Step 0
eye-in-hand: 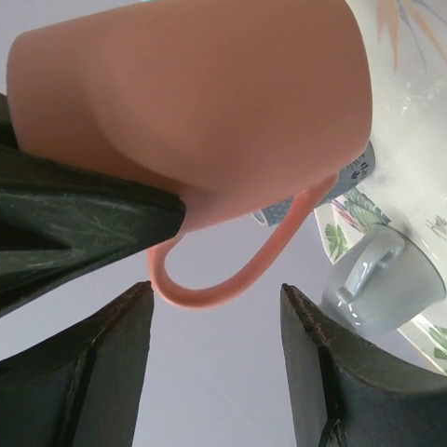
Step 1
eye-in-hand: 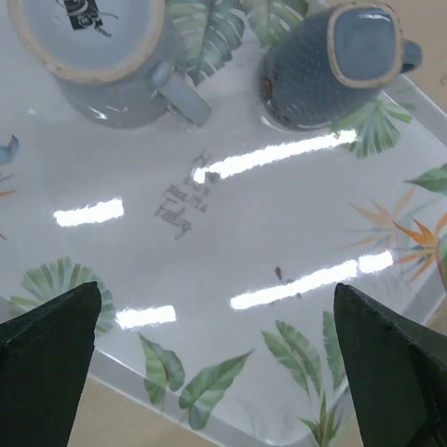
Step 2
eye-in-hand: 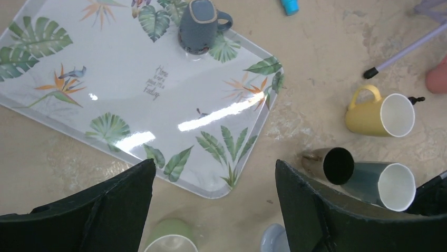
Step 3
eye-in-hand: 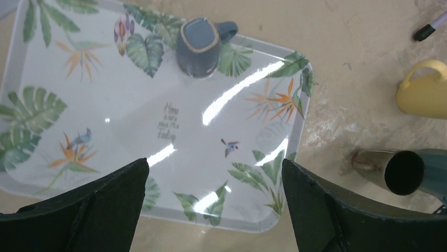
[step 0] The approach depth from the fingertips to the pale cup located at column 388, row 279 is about 3.7 inches.
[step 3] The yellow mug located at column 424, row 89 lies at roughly 13.7 inches from the camera.
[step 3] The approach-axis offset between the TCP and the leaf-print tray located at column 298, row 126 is 6.8 inches.
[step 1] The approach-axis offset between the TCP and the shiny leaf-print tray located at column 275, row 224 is 4.8 inches.
